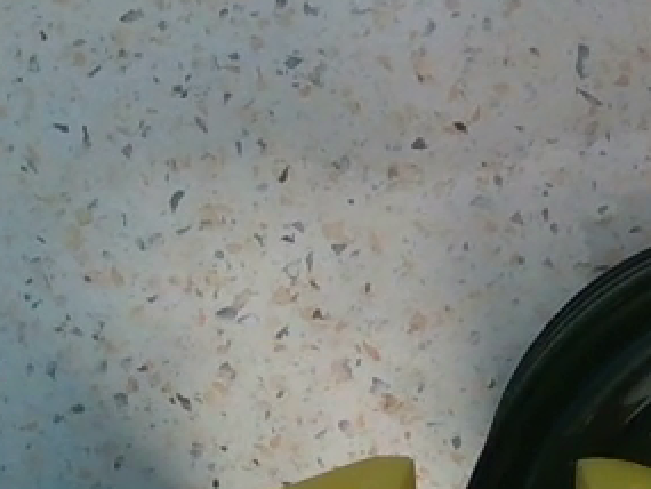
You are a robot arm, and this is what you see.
distance from camera to the surface at (x=579, y=124): 16.0 cm
the surface at (x=307, y=87) distance to camera: 17.9 cm
the surface at (x=457, y=403) distance from viewpoint: 16.8 cm
distance from the surface at (x=240, y=341) to the surface at (x=492, y=190): 5.8 cm
farther from viewpoint the surface at (x=487, y=284) vs the surface at (x=126, y=348): the surface at (x=126, y=348)
